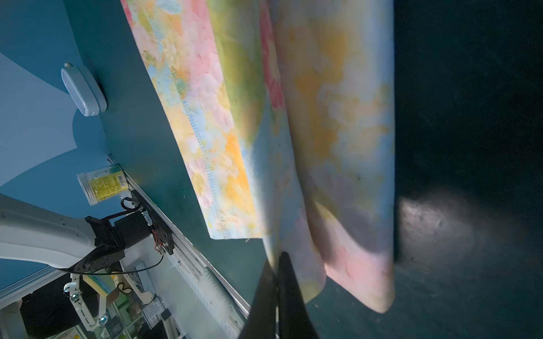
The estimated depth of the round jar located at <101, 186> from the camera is 0.493 m.
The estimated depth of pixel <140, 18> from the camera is 0.160 m.
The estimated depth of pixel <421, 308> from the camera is 0.111 m.
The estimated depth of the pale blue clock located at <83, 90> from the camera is 0.386 m.
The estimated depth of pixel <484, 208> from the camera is 0.081 m.
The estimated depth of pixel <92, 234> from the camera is 0.370 m.
